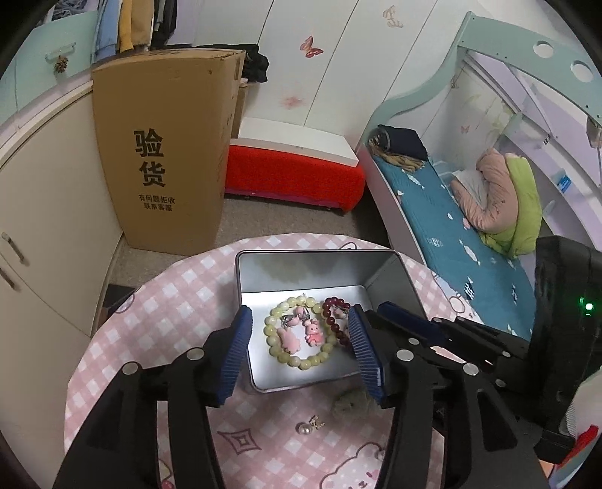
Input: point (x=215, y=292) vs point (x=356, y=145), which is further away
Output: point (x=356, y=145)
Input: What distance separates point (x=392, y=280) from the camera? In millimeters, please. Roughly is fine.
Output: around 208 millimetres
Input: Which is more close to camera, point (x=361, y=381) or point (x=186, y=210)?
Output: point (x=361, y=381)
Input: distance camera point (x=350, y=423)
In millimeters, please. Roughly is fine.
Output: around 160 millimetres
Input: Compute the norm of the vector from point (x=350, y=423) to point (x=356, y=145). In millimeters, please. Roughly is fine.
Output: around 1548 millimetres
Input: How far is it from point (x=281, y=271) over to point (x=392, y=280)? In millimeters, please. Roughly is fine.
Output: around 106 millimetres
